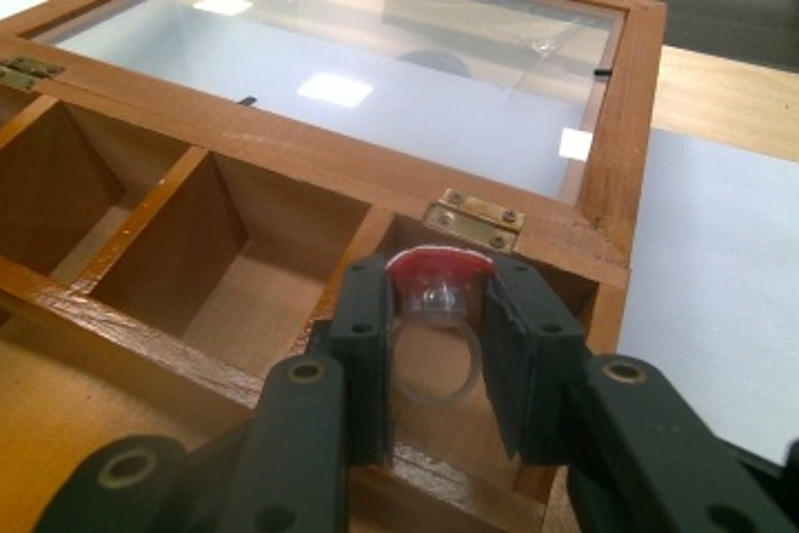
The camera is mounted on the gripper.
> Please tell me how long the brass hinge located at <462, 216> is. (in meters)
0.025
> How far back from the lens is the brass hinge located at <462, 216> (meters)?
0.136
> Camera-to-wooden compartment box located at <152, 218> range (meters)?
0.135
